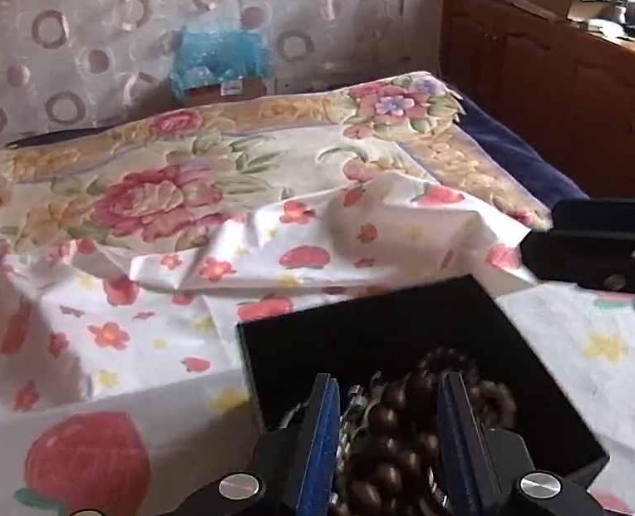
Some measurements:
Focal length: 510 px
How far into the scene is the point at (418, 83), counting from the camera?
about 1.33 meters

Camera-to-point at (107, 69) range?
about 1.74 meters

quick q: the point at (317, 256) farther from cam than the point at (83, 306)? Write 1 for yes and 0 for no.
1

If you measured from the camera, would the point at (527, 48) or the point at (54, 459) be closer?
the point at (54, 459)

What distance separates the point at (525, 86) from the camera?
about 1.66 meters

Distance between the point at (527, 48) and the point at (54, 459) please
about 1.84 meters

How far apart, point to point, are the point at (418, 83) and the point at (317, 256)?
about 0.75 meters

